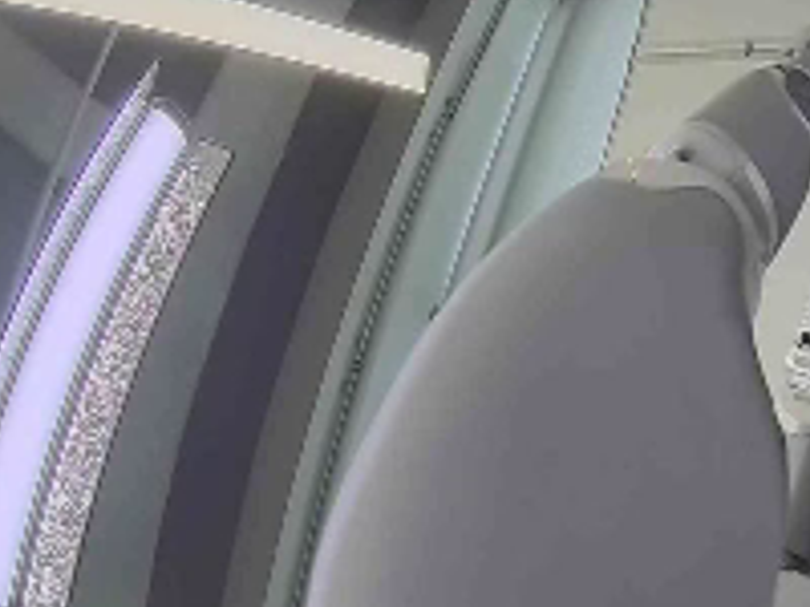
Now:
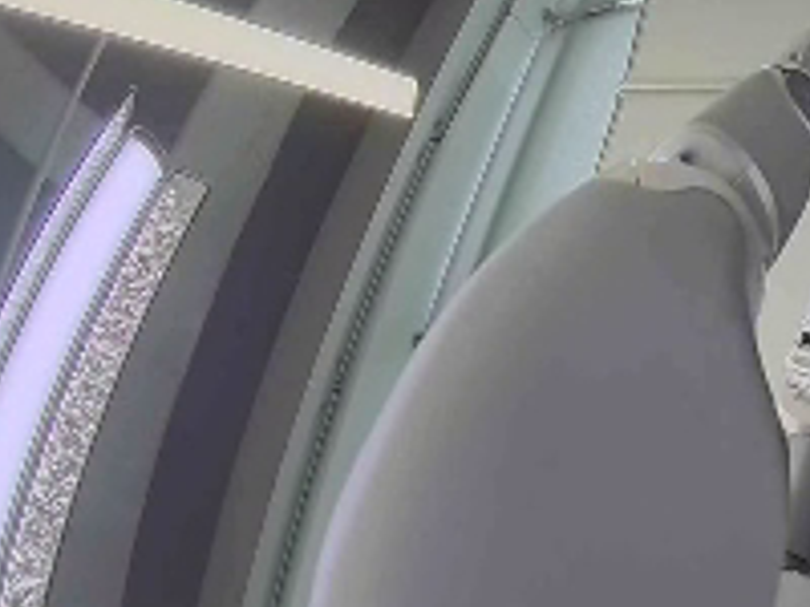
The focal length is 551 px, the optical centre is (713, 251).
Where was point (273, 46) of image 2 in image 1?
[283, 28]
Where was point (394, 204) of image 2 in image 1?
[409, 179]
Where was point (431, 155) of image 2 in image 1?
[443, 131]
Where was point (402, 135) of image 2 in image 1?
[415, 112]
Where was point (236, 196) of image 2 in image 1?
[251, 180]
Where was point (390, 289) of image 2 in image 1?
[407, 264]
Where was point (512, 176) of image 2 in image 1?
[525, 147]
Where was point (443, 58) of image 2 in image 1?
[452, 35]
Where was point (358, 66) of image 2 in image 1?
[369, 44]
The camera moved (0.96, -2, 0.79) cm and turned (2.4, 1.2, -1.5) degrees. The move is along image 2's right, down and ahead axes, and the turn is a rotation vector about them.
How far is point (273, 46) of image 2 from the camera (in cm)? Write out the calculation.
In image 1: (283, 28)
Lens distortion: too large to triangulate
Depth ~ 101.7 cm
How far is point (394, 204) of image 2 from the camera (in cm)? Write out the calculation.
In image 1: (409, 179)
Lens distortion: too large to triangulate
Depth ~ 144.7 cm
